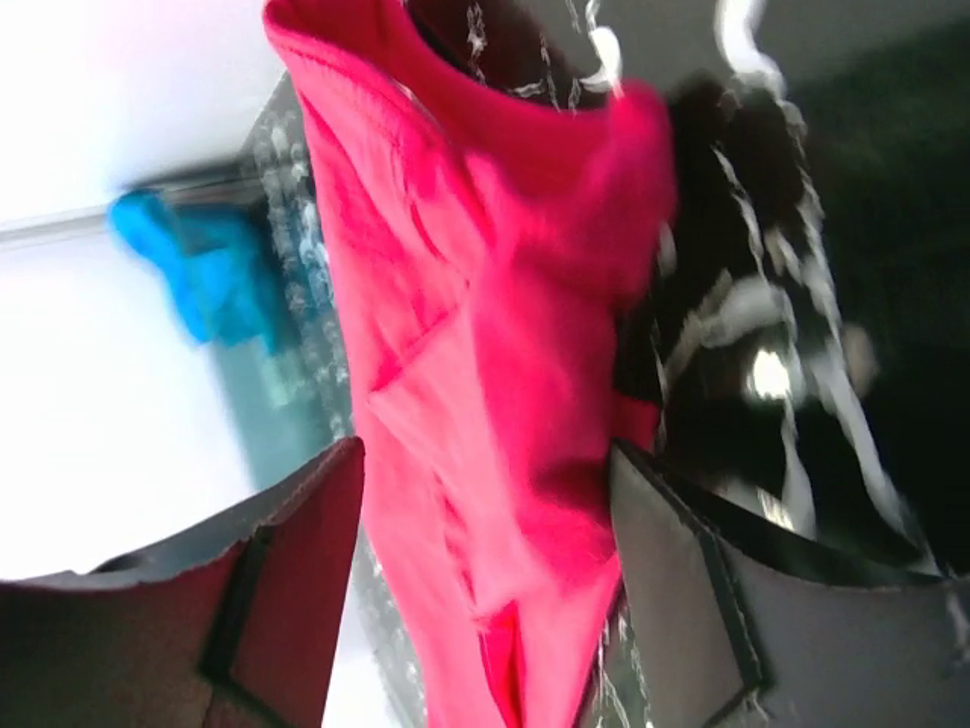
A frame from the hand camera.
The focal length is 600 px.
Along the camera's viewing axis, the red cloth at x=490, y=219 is 132 mm out.
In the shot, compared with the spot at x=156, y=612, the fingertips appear higher.
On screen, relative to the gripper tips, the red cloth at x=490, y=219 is higher.
